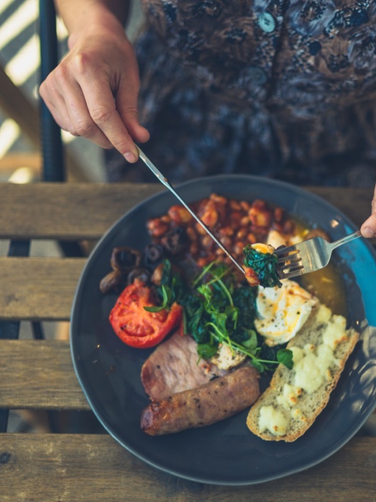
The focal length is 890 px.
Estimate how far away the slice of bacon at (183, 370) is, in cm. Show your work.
Opposite edges: (150, 399), (215, 366)
True span ~ 6.4 cm
Span in pixels = sqrt((215 - 150)**2 + (399 - 366)**2) = 73 px
Distance = focal length * true span / span in pixels = 890 * 6.4 / 73 = 78.0 cm
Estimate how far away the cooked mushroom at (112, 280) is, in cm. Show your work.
Opposite edges: (100, 291), (121, 272)
True span ~ 2.5 cm
Span in pixels = sqrt((121 - 100)**2 + (291 - 272)**2) = 28 px
Distance = focal length * true span / span in pixels = 890 * 2.5 / 28 = 79.5 cm
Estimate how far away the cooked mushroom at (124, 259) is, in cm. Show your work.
Opposite edges: (110, 259), (141, 259)
True span ~ 2.8 cm
Span in pixels = 141 - 110 = 31 px
Distance = focal length * true span / span in pixels = 890 * 2.8 / 31 = 80.4 cm
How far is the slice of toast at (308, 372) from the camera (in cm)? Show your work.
Opposite edges: (340, 315), (268, 441)
True span ~ 12.7 cm
Span in pixels = sqrt((340 - 268)**2 + (441 - 315)**2) = 145 px
Distance = focal length * true span / span in pixels = 890 * 12.7 / 145 = 78.0 cm
